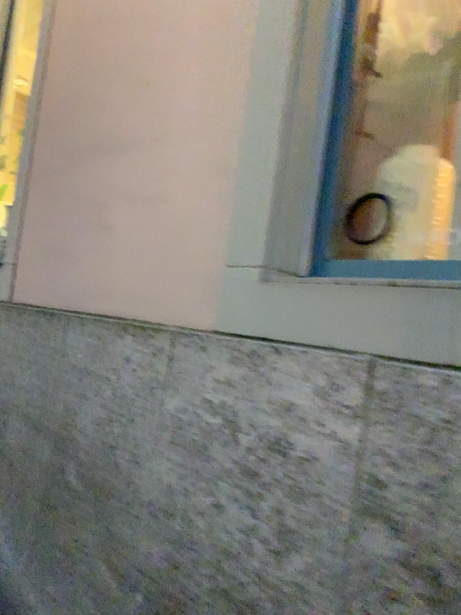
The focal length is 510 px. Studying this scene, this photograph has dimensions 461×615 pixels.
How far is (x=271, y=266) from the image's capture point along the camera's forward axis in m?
1.26

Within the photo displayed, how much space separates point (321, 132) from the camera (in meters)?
1.35

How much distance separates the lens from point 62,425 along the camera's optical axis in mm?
1749

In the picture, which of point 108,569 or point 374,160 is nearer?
point 374,160

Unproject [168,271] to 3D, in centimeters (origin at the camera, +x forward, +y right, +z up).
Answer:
(150, -18, 9)

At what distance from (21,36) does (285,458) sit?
313cm

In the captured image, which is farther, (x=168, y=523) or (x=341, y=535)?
(x=168, y=523)

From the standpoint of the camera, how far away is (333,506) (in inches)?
39.2

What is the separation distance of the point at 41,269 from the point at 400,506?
5.54ft

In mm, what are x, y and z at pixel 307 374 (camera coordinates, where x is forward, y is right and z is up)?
(1089, 167, -159)

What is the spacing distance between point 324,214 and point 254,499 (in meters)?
0.73

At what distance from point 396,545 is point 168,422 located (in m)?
0.67

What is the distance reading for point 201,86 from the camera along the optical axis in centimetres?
151

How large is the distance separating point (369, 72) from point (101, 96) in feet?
3.41

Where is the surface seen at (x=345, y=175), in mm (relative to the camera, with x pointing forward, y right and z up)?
(1356, 310, 335)

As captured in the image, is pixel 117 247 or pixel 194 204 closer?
pixel 194 204

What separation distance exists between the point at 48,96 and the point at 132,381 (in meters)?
1.47

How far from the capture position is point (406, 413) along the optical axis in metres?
0.93

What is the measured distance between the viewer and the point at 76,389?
5.63ft

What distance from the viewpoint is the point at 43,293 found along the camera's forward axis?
6.73ft

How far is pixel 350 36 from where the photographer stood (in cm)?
138

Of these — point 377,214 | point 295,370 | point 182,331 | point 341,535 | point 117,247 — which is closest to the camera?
point 341,535

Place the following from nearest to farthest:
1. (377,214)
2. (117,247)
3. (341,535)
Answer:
(341,535) → (377,214) → (117,247)
